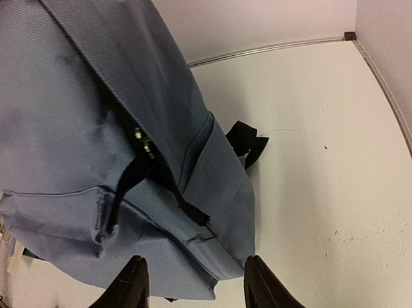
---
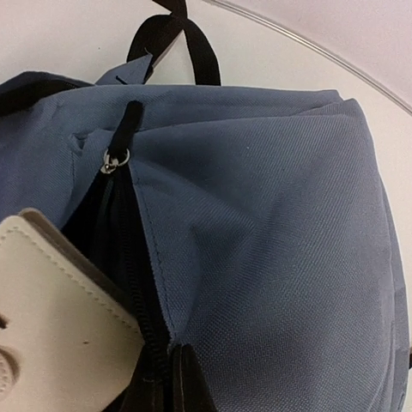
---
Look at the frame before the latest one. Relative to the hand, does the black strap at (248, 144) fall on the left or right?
right
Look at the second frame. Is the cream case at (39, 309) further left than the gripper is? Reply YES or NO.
YES
